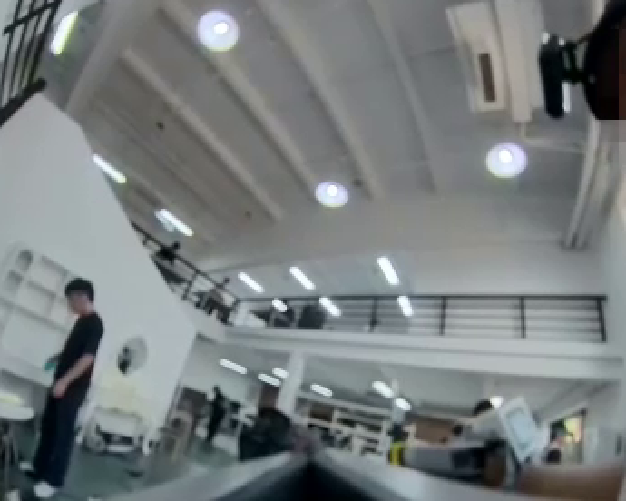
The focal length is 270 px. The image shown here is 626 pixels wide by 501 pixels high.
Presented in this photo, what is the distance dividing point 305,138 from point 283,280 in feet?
16.208

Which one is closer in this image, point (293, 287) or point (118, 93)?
point (118, 93)

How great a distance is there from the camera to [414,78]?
413.5 centimetres

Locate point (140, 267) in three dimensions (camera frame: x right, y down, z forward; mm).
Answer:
(-2439, 152, 3516)

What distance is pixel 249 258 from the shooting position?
775.0 cm

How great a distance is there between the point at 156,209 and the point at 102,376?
6.175 metres

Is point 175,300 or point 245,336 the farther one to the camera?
point 245,336

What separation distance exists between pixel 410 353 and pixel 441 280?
1540 mm

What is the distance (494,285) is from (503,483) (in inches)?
192.60

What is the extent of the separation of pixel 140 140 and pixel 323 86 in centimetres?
473.5

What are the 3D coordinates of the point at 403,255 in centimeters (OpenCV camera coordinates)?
(230.1, 6.6, 685.9)

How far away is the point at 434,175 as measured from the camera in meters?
5.360

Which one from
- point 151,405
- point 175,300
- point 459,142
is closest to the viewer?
point 151,405

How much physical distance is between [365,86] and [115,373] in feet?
19.284

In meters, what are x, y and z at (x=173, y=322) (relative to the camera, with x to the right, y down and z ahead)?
(-2.170, 1.035, 3.825)

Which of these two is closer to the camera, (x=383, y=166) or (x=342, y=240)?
(x=383, y=166)

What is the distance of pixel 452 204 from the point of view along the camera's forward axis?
545.4cm

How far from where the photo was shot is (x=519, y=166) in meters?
3.375

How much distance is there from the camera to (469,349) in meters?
3.491

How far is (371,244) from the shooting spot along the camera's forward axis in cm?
593.1

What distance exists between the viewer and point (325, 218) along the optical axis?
276.76 inches

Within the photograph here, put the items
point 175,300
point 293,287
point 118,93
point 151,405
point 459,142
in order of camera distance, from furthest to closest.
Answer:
point 293,287
point 118,93
point 459,142
point 175,300
point 151,405

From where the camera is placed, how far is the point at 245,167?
22.308 ft
